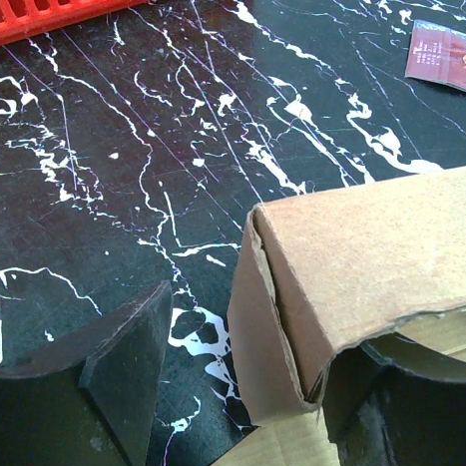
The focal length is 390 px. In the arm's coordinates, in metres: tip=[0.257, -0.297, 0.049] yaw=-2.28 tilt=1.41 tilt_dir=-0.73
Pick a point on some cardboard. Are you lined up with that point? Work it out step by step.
Cardboard: at (339, 266)
Where the gripper would land if it went straight down: (237, 293)
Gap right in the picture ≈ 0.018 m
Gap up in the picture ≈ -0.018 m, after correcting for the viewing angle (in raw pixels, the point is above the landing spot)
Picture right, in the arm's axes = (cos(yaw), sin(yaw)) = (cos(-2.28), sin(-2.28)) = (-0.651, -0.759)
Picture up, in the arm's axes = (-sin(yaw), cos(yaw)) = (0.759, -0.651)
Move = gap right × picture right + gap up × picture up = 0.018 × (-0.651, -0.759) + (-0.018) × (0.759, -0.651) = (-0.025, -0.002) m
Target = tip + move = (0.257, -0.297) + (-0.025, -0.002) = (0.232, -0.299) m
Length of the move = √((-0.025)² + (-0.002)²) = 0.025 m
Lined up (within 0.02 m)? 0.025 ≥ 0.02, so no
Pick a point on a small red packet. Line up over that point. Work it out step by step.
Small red packet: at (448, 57)
Where the gripper would land if it went straight down: (237, 293)
Gap right in the picture ≈ 0.159 m
Gap up in the picture ≈ 0.210 m
Picture right, in the arm's axes = (cos(yaw), sin(yaw)) = (cos(-2.28), sin(-2.28)) = (-0.651, -0.759)
Picture up, in the arm's axes = (-sin(yaw), cos(yaw)) = (0.759, -0.651)
Move = gap right × picture right + gap up × picture up = 0.159 × (-0.651, -0.759) + 0.210 × (0.759, -0.651) = (0.056, -0.257) m
Target = tip + move = (0.257, -0.297) + (0.056, -0.257) = (0.313, -0.554) m
Length of the move = √(0.056² + (-0.257)²) = 0.263 m
Lined up already (within 0.02 m)? 0.263 ≥ 0.02, so no
